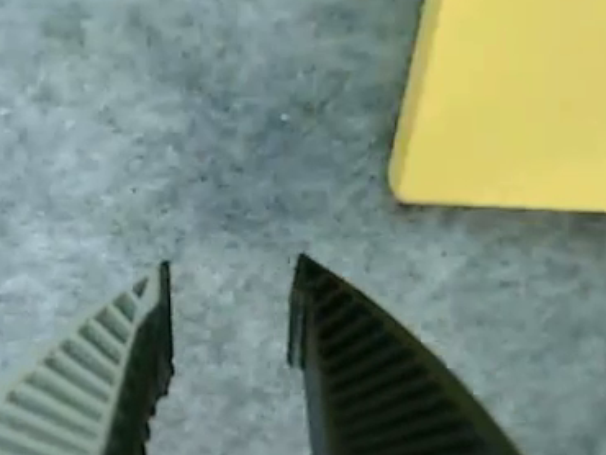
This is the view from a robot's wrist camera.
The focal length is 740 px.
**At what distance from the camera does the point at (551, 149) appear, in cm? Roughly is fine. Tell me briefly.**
Around 12 cm.

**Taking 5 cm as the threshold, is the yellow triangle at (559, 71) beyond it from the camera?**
Yes

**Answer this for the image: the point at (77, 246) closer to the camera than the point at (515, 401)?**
Yes

